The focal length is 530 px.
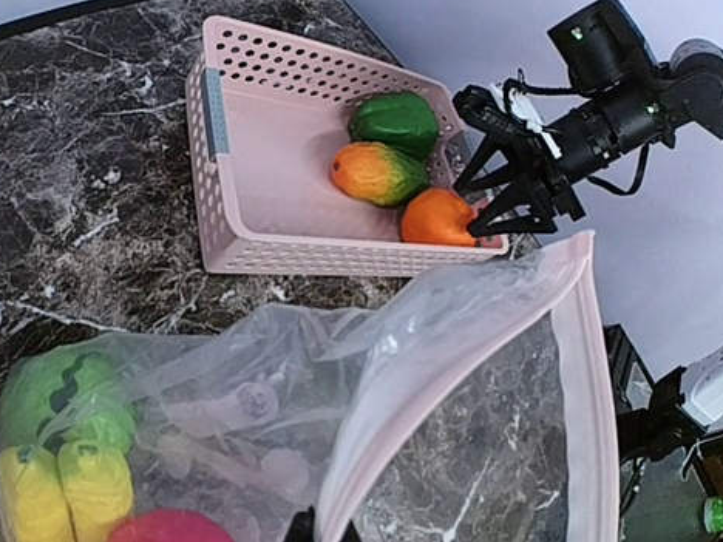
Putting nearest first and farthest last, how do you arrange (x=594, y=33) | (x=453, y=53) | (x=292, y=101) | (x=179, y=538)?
(x=179, y=538) → (x=594, y=33) → (x=292, y=101) → (x=453, y=53)

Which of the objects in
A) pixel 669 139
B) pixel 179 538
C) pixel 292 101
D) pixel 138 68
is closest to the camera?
pixel 179 538

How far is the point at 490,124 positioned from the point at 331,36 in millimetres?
322

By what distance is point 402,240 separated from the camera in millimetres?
526

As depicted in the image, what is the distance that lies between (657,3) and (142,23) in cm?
59.3

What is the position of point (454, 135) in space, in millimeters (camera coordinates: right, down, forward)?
(102, -145, 555)

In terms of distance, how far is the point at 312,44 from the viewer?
454 mm

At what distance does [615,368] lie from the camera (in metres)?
0.72

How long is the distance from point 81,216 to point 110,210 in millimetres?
24

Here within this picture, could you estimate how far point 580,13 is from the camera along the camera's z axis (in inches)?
14.68

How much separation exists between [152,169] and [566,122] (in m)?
0.35

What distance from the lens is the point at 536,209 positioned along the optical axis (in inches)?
16.86

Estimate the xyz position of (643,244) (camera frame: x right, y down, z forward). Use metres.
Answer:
(0.406, -0.034, 0.690)

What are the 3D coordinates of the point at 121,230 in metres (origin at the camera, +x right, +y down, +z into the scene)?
(-0.178, -0.029, 0.365)

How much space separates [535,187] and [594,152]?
0.200 feet

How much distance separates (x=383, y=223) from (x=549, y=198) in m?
0.17

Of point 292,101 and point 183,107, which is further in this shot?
point 292,101

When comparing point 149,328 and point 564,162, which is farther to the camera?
point 564,162

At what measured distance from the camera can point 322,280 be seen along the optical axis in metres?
0.46

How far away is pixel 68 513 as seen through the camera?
0.21 metres

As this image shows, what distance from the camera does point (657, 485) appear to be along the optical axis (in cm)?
68.6

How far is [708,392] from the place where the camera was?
1.604 feet

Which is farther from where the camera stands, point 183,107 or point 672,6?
point 672,6
